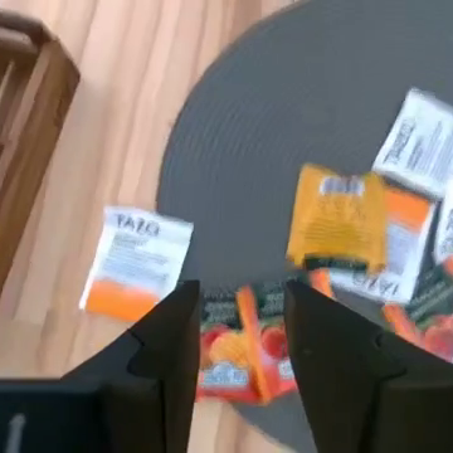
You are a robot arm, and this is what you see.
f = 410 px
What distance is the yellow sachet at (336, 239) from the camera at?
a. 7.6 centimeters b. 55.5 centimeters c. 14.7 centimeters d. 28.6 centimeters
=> d.
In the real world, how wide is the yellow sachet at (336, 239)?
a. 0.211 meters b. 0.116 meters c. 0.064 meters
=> c.
